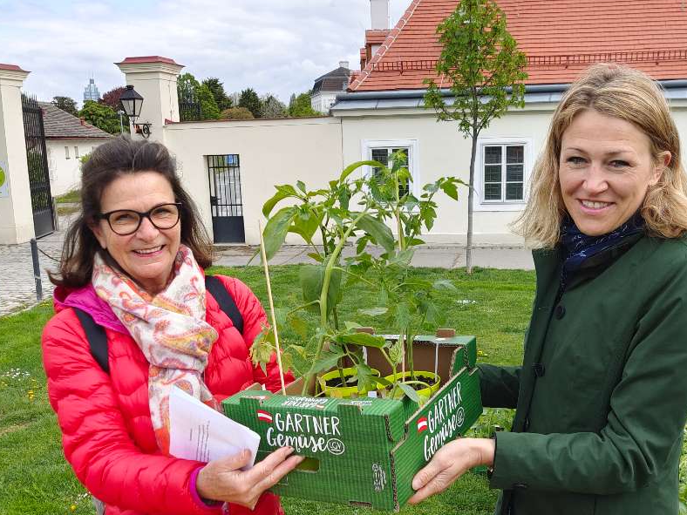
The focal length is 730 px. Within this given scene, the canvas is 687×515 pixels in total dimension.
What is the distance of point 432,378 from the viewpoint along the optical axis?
6.69ft

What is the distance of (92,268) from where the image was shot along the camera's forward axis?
1.93 m

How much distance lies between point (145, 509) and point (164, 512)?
0.05m

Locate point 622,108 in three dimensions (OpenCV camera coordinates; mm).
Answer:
(615, -327, 1596)

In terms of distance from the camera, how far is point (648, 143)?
1629 mm

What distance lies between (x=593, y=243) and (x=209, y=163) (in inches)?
652

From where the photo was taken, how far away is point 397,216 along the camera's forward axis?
80.9 inches

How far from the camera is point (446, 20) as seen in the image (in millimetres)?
11868

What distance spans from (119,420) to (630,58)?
16943mm

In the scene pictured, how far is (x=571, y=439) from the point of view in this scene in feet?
5.05

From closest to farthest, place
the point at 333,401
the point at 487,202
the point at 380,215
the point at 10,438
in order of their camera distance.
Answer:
the point at 333,401, the point at 380,215, the point at 10,438, the point at 487,202

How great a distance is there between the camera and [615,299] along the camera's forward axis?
1.59 meters

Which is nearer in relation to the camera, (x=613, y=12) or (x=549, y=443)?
(x=549, y=443)

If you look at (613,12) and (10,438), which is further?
(613,12)

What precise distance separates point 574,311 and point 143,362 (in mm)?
1060

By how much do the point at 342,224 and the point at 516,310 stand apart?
7749mm

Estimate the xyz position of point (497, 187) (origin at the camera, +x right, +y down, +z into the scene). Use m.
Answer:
(3.35, -1.51, 15.81)

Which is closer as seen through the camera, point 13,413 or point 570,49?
point 13,413

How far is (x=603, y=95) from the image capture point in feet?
5.30

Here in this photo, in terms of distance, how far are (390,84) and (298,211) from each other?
1503 cm

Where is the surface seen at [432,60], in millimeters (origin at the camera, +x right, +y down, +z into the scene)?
(2048, -4469, 16827)

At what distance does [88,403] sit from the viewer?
5.74ft

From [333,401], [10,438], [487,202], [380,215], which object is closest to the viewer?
[333,401]
